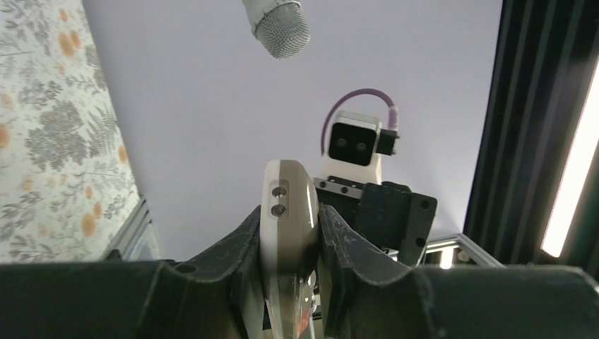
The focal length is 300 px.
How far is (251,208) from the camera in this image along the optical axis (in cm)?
83.0

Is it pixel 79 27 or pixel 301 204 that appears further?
pixel 79 27

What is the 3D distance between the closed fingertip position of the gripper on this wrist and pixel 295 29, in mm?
181

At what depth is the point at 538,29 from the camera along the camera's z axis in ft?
6.19

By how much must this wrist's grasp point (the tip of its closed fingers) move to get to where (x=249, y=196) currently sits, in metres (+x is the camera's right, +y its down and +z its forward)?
(-0.135, 0.046, 0.667)

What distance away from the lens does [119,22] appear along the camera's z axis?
626mm

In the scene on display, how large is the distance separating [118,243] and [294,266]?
61.5 cm

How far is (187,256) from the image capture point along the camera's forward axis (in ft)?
2.79

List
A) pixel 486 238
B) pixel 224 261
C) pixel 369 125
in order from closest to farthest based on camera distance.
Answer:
pixel 224 261, pixel 369 125, pixel 486 238

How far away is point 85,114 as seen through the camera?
53.6 cm

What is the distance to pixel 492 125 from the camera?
91.07 inches

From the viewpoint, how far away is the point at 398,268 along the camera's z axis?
7.4cm

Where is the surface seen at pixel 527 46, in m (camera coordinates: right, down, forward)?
(1.436, -0.802, 1.905)

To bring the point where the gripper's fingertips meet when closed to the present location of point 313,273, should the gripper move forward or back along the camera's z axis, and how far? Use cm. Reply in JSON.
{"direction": "back", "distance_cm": 2.8}

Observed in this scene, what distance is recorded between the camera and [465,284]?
1.30 inches

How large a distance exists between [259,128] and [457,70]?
53.3cm

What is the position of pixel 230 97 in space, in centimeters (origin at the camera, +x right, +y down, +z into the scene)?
(-16.6, -17.7, 71.7)

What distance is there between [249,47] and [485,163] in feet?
7.91

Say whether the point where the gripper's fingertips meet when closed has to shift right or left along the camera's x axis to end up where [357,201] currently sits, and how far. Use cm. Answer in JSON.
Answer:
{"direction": "right", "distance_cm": 5.2}

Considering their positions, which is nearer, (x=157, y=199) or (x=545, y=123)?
(x=157, y=199)

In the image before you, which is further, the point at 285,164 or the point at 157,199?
the point at 157,199

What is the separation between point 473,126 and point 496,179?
178.9 cm

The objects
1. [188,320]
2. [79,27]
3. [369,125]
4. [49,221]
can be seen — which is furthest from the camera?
[79,27]

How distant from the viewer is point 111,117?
2.117 feet

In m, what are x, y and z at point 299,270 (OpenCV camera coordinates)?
(-0.001, 0.034, 0.105)

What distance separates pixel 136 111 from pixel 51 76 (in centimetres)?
23.4

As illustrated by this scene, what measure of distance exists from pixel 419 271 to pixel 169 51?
748 millimetres
